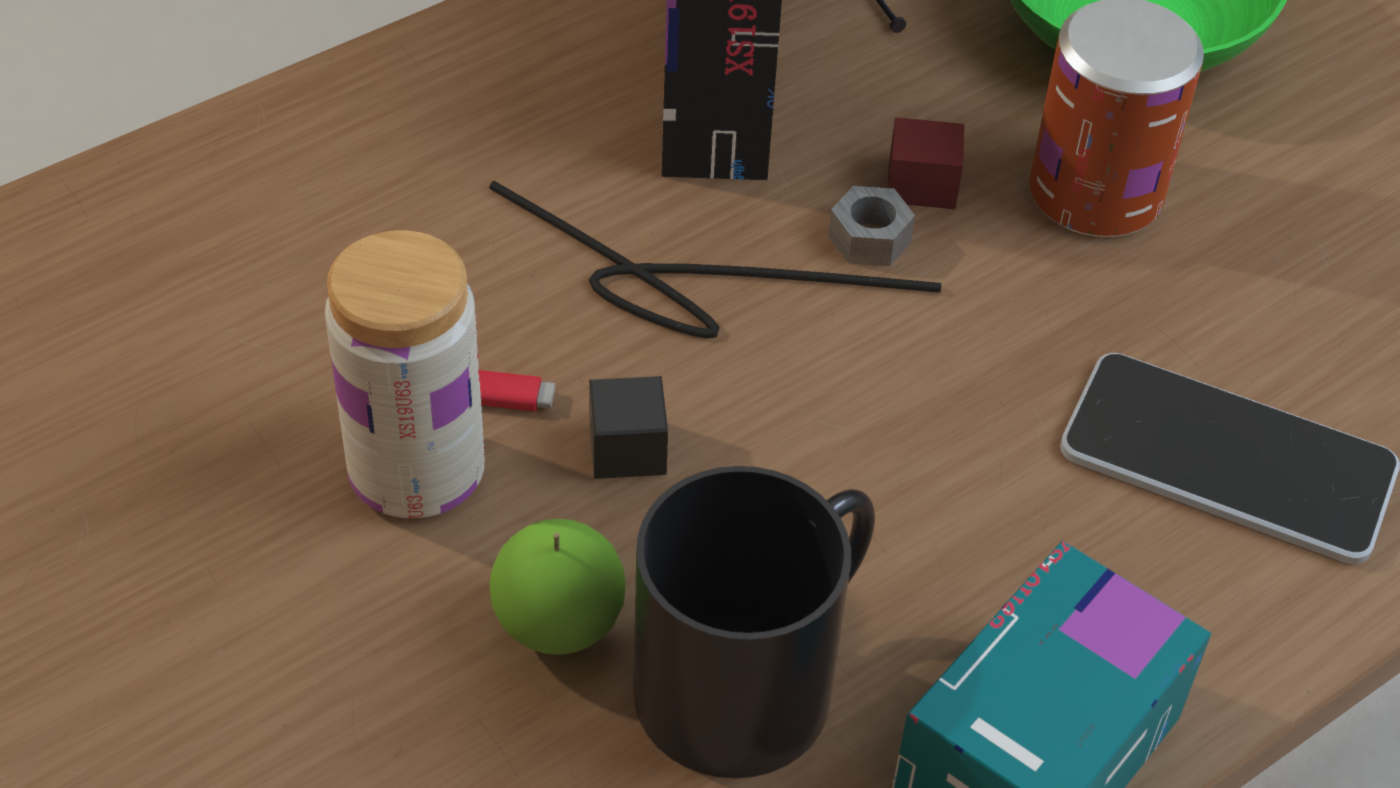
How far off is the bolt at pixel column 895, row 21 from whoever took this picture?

Roughly 1259 mm.

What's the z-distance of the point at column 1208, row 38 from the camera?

Approximately 1263 mm.

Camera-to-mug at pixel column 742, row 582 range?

970 mm or so.

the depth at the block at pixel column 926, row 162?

1147 mm or so.

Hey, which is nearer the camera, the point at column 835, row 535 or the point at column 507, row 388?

The point at column 835, row 535 is closest.

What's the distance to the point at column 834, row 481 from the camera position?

Approximately 1044 mm.

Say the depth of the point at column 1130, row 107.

It's about 1085 mm away.

